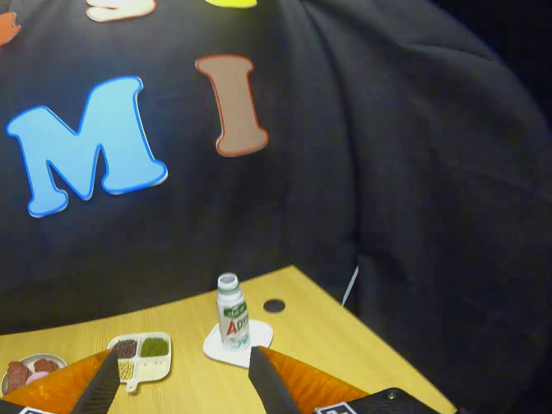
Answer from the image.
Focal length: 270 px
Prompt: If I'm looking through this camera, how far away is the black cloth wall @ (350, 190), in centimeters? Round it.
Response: 69 centimeters

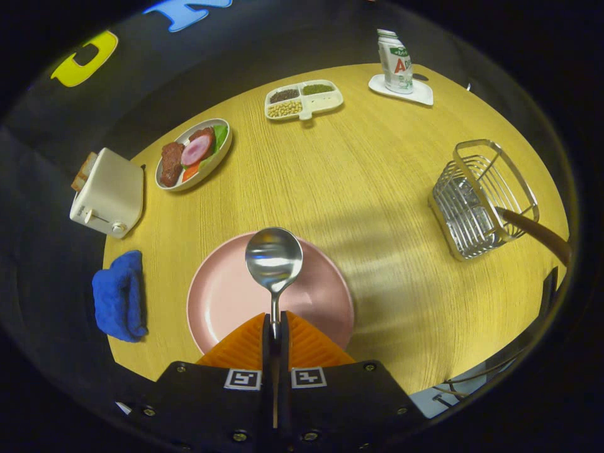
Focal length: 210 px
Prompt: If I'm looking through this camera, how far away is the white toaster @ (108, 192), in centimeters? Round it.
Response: 25 centimeters

